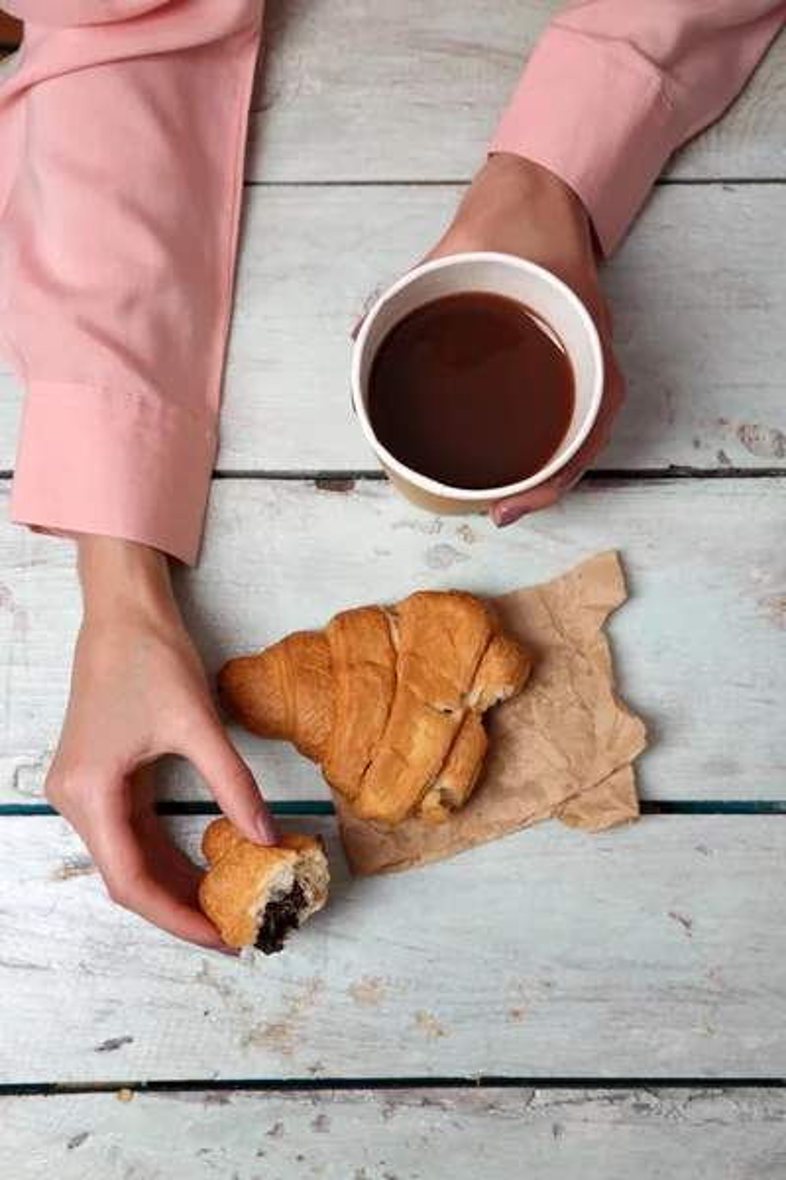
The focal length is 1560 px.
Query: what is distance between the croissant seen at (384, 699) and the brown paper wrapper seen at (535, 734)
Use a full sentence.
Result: Measured point to point, the croissant seen at (384, 699) and the brown paper wrapper seen at (535, 734) are 7.1 cm apart.
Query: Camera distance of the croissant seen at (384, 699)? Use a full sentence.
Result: Looking through the camera, the croissant seen at (384, 699) is about 61.7 cm away.
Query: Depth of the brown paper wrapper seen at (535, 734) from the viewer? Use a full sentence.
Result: The depth of the brown paper wrapper seen at (535, 734) is 64.7 cm.
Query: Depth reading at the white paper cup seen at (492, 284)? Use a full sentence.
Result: The depth of the white paper cup seen at (492, 284) is 58.3 cm.
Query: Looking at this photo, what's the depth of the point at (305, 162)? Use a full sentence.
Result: From where the picture was taken, the point at (305, 162) is about 68.7 cm away.
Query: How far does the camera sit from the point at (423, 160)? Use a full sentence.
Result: From where the picture was taken, the point at (423, 160) is about 68.8 cm away.
